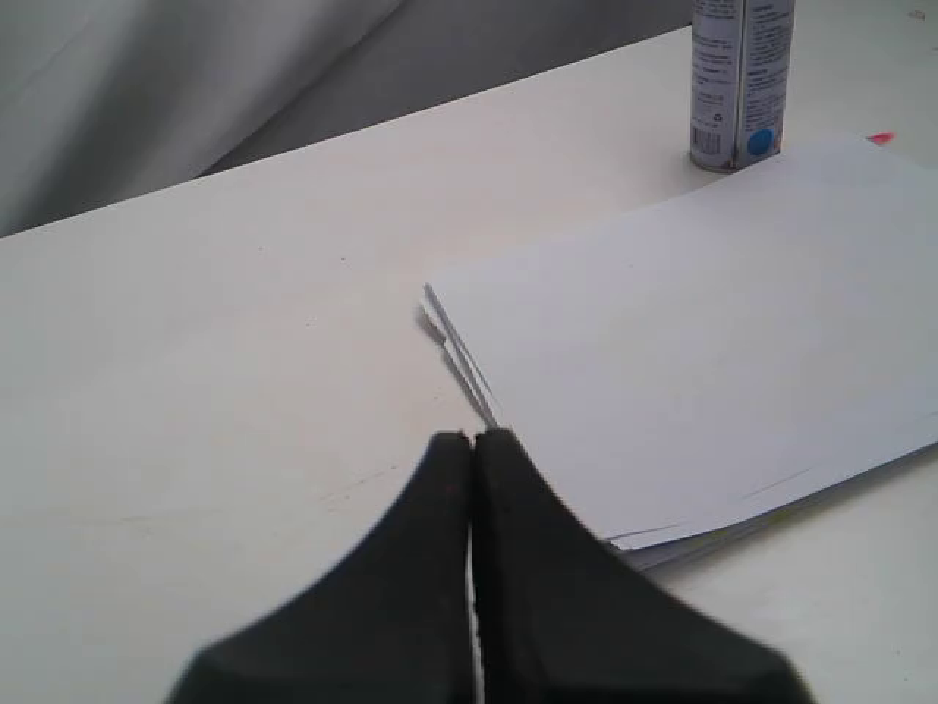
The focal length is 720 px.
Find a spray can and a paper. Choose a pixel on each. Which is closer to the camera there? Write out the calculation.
Spray can: at (743, 81), depth ≈ 46.3 cm
Paper: at (704, 338), depth ≈ 36.5 cm
Depths: 36.5 < 46.3
Answer: paper
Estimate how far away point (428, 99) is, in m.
0.971
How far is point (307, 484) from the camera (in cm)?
34.2
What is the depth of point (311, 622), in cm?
6.3
